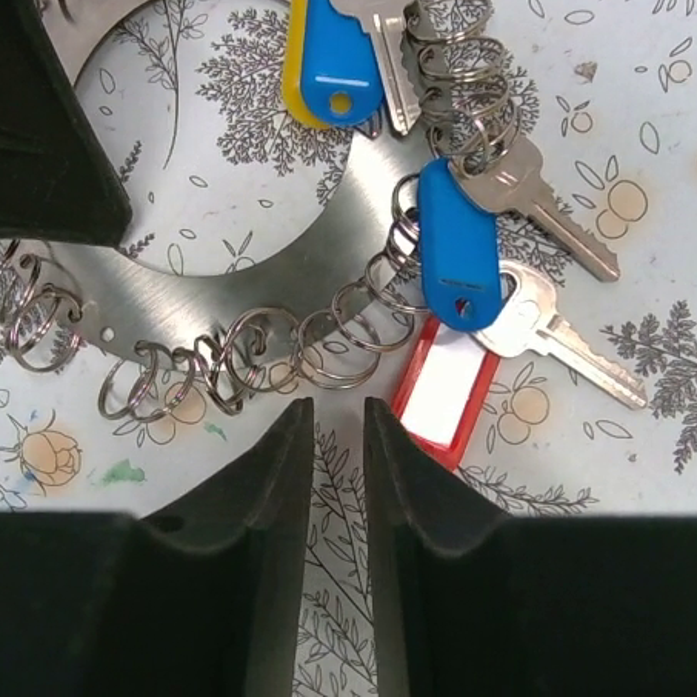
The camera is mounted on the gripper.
- the blue-headed key at <459, 246> left/right from fingers (centimetres; use signs: + is right): 3.0
- end effector tip to the blue tag at <339, 70> distance (centimetres): 8.8
- fingertips → the red tag at <445, 382> (centimetres): 3.2
